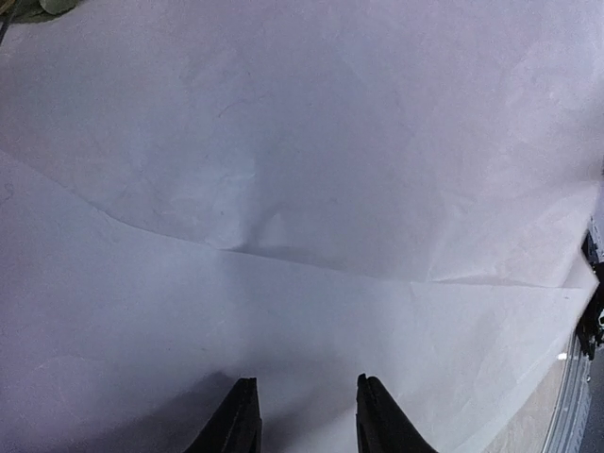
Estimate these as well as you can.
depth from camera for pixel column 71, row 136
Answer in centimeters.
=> Depth: 8.6 centimeters.
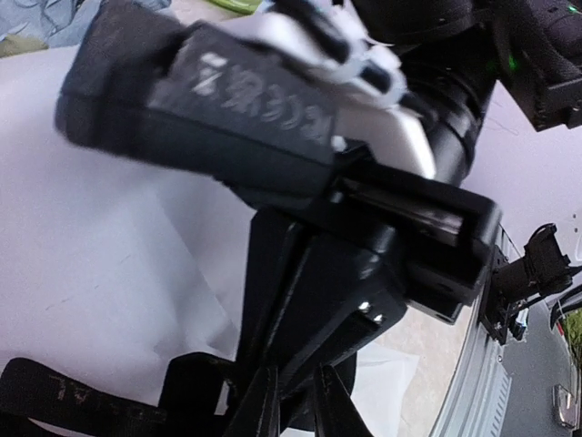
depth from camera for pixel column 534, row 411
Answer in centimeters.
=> Depth: 34.5 centimeters.
